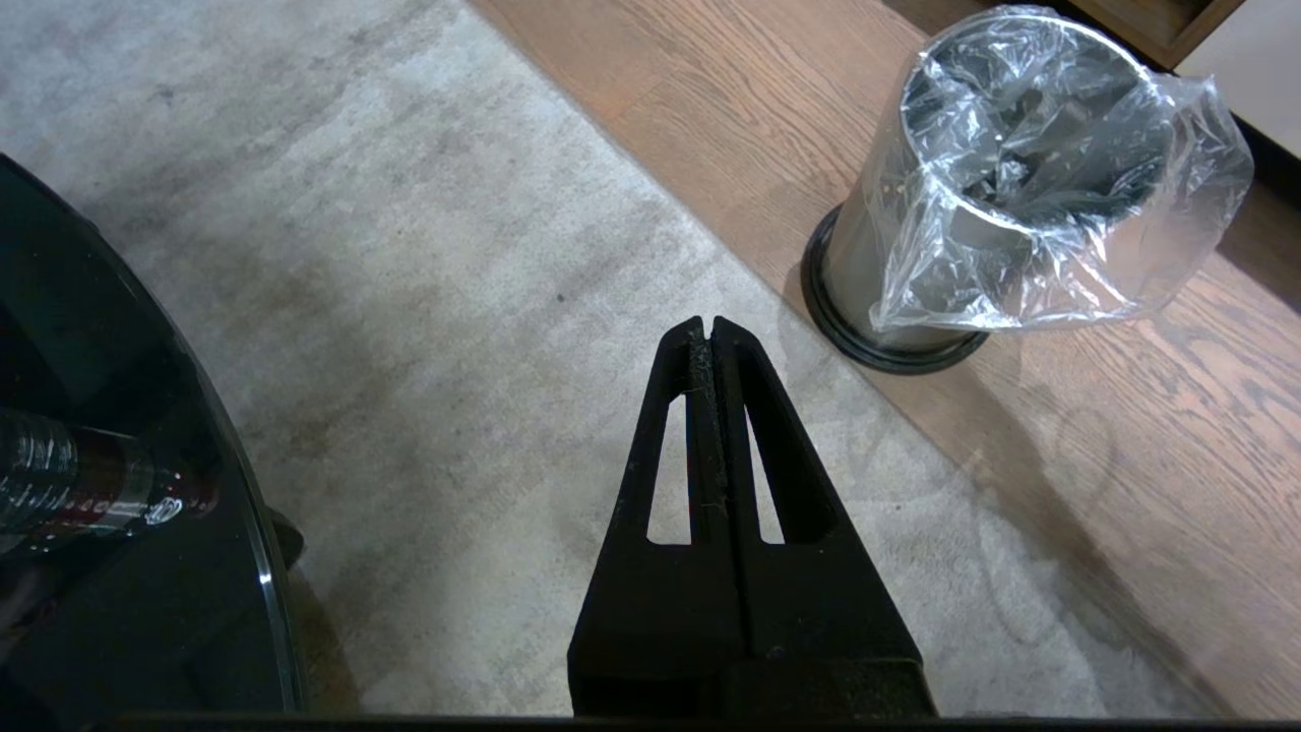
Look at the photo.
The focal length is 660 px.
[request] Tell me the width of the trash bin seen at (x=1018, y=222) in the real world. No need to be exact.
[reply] approx. 23 centimeters
